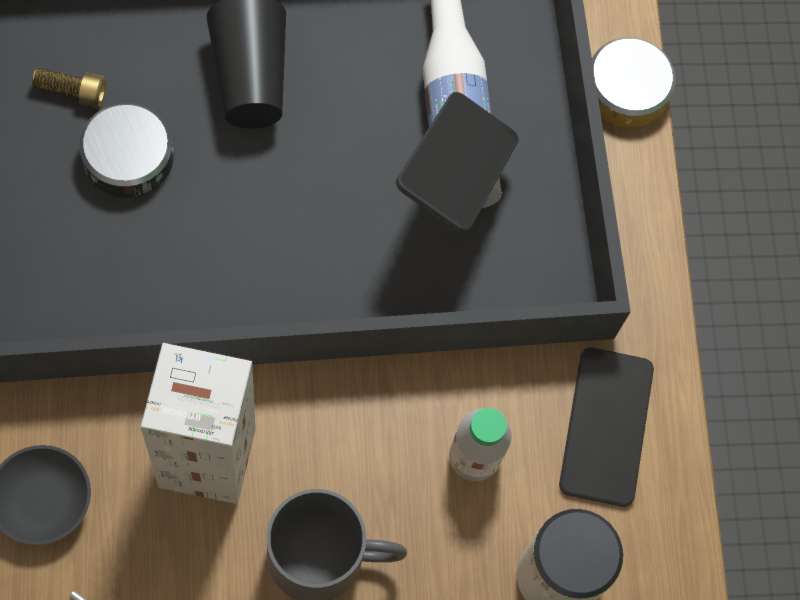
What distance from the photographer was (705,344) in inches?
96.08

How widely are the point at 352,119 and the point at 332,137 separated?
2.7cm

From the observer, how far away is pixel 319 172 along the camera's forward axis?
5.056ft

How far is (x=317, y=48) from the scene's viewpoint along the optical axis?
158.6 cm

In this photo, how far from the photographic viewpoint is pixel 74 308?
4.848ft

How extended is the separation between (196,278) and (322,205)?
138 mm

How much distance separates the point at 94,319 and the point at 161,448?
8.92 inches

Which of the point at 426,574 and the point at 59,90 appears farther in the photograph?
the point at 59,90

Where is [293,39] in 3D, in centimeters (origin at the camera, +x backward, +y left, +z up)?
(-158.8, 10.4, 25.5)

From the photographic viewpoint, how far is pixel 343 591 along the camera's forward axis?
4.584 ft

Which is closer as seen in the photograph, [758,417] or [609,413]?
[609,413]

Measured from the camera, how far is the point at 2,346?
1386 millimetres

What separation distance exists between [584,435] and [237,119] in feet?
1.428

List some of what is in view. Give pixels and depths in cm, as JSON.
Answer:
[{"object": "bottle", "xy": [480, 444], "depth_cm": 137.0}, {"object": "cup", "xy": [249, 59], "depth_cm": 149.9}]

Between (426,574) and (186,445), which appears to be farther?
(426,574)

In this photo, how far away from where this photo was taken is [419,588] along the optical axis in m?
1.415

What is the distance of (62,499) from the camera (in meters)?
1.416

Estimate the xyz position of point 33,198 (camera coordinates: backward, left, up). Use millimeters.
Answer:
(-1512, 342, 95)
